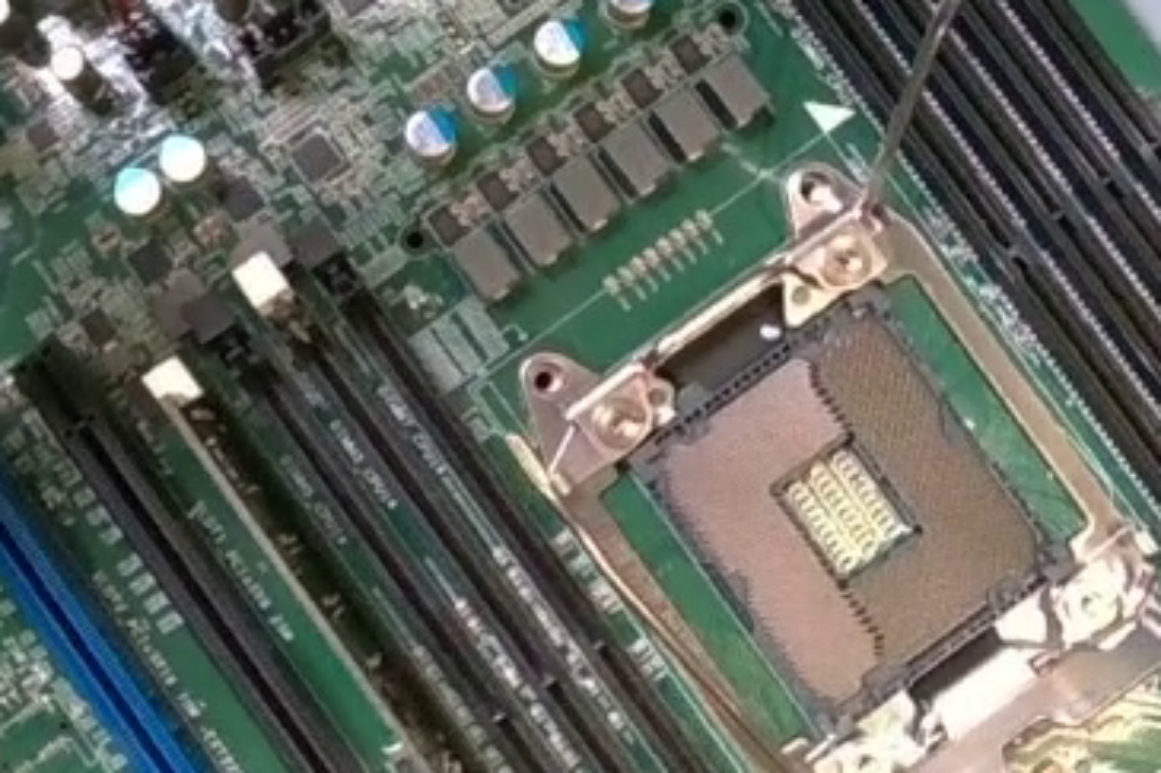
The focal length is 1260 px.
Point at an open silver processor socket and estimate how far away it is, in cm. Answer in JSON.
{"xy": [850, 526], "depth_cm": 21.2}
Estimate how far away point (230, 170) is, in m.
0.22
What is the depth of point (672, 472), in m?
0.21
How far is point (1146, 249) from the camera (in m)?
0.21
